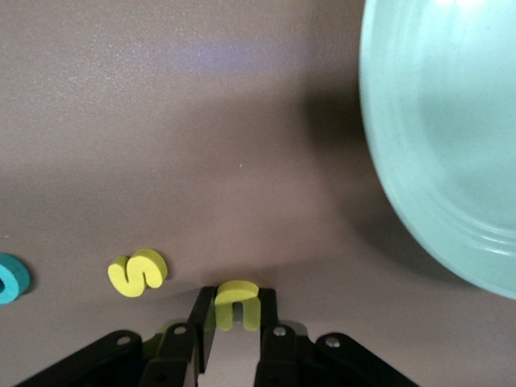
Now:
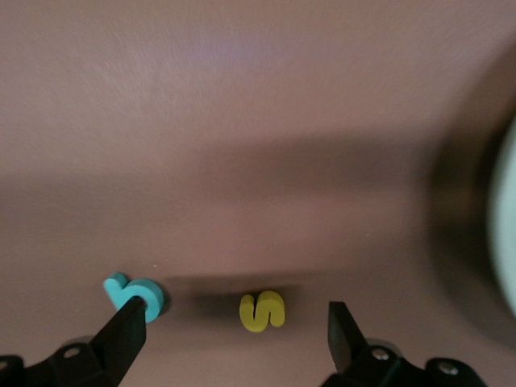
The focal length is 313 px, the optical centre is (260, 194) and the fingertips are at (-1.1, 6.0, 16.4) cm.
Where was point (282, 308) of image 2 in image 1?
[155, 266]
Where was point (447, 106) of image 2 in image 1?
out of view
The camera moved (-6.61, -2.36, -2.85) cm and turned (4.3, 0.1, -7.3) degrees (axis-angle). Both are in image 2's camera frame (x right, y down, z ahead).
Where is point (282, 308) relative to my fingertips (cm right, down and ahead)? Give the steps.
Match in image 1: (155, 266)
Lens distortion: small
With the camera's turn undone = (155, 266) rotated by (-4.3, -0.1, 7.3) degrees = (142, 277)
Disparity in x = 142 - 282 = -140 px
Pixels from centre = 142 - 260 = -118 px
Depth = (focal length * move right - pixels from centre * move ahead) / disparity = (313 * (-6.61) - (-118) * (-2.85)) / (-140) = (-2068.93 - 336.3) / (-140) = -2405.23 / (-140) = 17.2 cm
Right of the camera = (x - centre x) * depth / focal length = (282 - 260) * 17.2 / 313 = 1.2 cm
Down from the camera = (y - centre y) * depth / focal length = (308 - 194) * 17.2 / 313 = 6.3 cm
Offset = (right, down, depth) - fingertips = (1.2, 6.3, 17.2) - (-1.1, 6.0, 16.4) = (2.3, 0.3, 0.8) cm
Is that point where the fingertips would close? maybe
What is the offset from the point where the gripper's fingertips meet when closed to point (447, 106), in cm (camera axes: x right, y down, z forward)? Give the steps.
Match in image 1: out of view, so can't triangulate
Estimated depth ~ 14.8 cm
Right of the camera ~ 9.0 cm
Down from the camera ~ -4.2 cm
Offset = (right, down, depth) - fingertips = (9.0, -4.2, 14.8) - (-1.1, 6.0, 16.4) = (10.1, -10.2, -1.6) cm
Is that point where the fingertips would close? no
